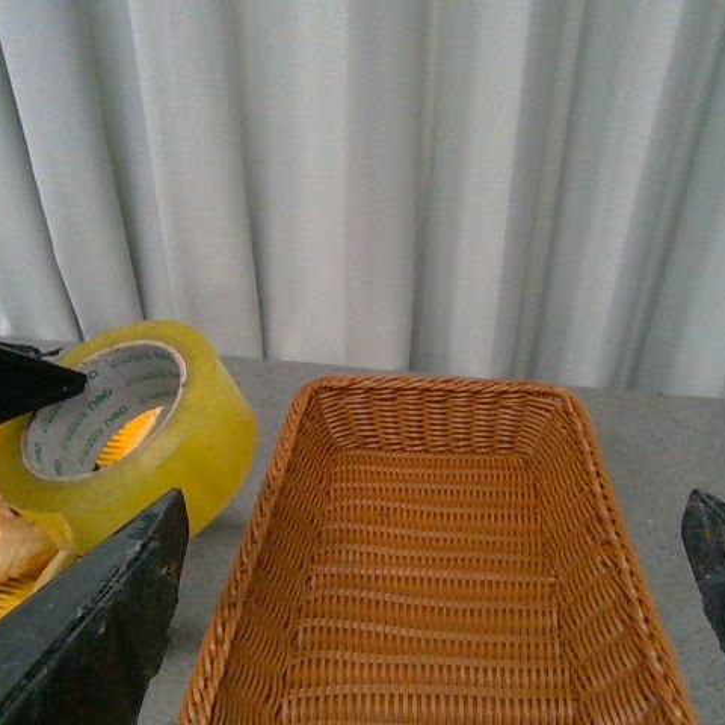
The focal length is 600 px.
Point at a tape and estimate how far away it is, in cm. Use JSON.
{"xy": [178, 438], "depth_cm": 27.0}
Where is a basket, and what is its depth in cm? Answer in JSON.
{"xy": [419, 561], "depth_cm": 43.0}
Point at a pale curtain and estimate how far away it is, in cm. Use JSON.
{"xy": [494, 182], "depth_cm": 56.4}
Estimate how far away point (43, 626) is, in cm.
6.7
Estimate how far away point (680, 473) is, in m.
0.533
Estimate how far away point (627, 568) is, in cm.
35.3
